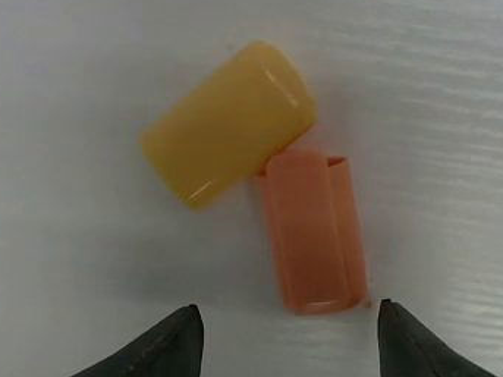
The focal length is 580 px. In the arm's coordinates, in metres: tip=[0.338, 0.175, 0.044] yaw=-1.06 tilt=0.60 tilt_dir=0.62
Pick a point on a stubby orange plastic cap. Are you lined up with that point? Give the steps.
Stubby orange plastic cap: pixel (216, 138)
Going straight down, the gripper lands at: (290, 313)
Gap right in the picture ≈ -0.016 m
Gap up in the picture ≈ 0.046 m
Picture right, in the arm's axes = (cos(yaw), sin(yaw)) = (cos(-1.06), sin(-1.06)) = (0.489, -0.872)
Picture up, in the arm's axes = (-sin(yaw), cos(yaw)) = (0.872, 0.489)
Move = gap right × picture right + gap up × picture up = -0.016 × (0.489, -0.872) + 0.046 × (0.872, 0.489) = (0.032, 0.036) m
New position = tip + move = (0.338, 0.175) + (0.032, 0.036) = (0.370, 0.211) m
Length of the move = √(0.032² + 0.036²) = 0.048 m
Lined up (within 0.02 m)? 0.048 ≥ 0.02, so no
